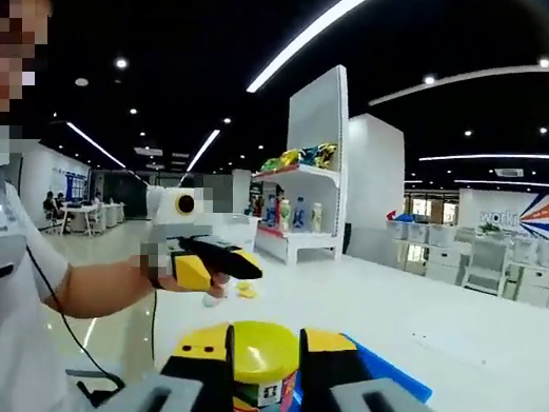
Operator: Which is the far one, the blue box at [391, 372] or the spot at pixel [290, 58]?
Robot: spot at pixel [290, 58]
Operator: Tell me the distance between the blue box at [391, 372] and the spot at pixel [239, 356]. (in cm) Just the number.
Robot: 28
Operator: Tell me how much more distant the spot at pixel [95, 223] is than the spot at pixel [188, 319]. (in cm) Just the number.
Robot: 413
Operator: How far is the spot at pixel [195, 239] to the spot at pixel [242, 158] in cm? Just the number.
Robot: 579
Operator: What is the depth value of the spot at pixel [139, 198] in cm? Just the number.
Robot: 613
